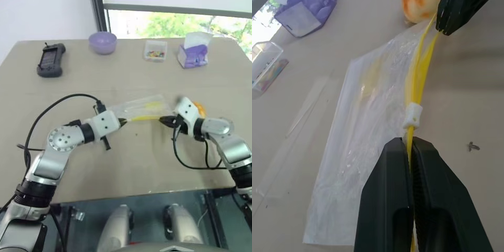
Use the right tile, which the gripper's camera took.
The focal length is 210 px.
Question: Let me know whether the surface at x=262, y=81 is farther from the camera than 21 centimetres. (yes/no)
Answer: Yes

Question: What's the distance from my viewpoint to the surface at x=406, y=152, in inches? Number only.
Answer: 3.1

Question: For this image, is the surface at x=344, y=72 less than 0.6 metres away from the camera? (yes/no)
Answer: Yes

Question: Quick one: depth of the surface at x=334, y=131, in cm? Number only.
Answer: 22.5

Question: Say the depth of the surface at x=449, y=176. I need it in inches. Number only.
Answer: 2.7

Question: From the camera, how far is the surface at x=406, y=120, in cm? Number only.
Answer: 9.5

